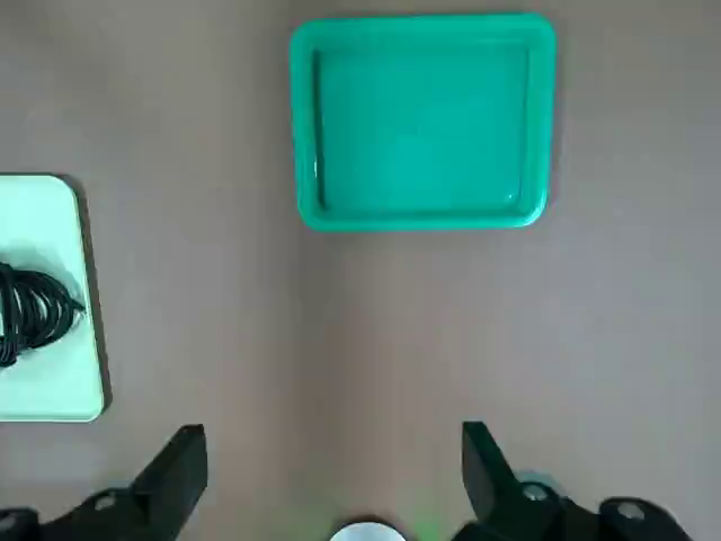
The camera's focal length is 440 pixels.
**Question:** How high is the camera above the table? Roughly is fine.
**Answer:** It's 616 millimetres up.

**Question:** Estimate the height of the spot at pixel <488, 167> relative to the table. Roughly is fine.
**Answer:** It's 0 millimetres up.

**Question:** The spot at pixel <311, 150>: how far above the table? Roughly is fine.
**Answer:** Its height is 18 millimetres.

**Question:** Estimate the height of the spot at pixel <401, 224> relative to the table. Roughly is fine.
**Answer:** It's 21 millimetres up.

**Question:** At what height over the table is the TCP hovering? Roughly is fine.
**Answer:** The tips are 476 millimetres up.

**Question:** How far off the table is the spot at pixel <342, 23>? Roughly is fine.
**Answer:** Its height is 22 millimetres.

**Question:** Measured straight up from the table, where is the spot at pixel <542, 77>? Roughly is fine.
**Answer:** It's 16 millimetres up.

